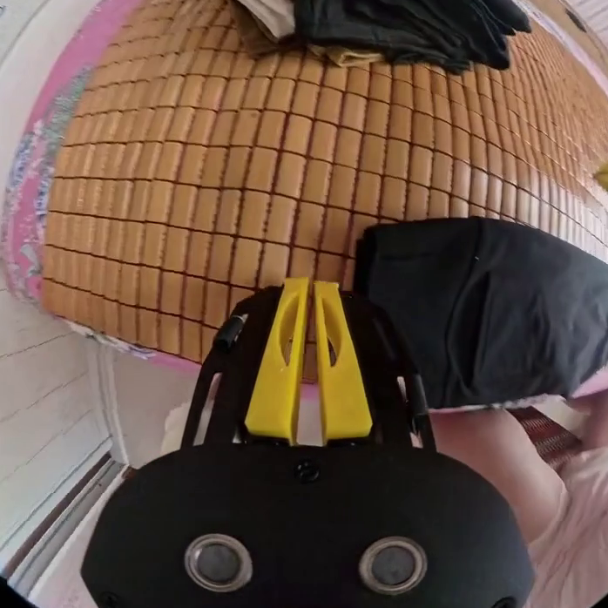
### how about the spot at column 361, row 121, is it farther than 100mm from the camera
yes

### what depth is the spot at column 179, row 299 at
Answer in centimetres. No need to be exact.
22

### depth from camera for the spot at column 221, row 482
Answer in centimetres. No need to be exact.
5

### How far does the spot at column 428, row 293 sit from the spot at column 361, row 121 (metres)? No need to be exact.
0.18

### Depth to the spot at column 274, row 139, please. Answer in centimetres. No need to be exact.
19

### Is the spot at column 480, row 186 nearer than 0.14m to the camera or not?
no

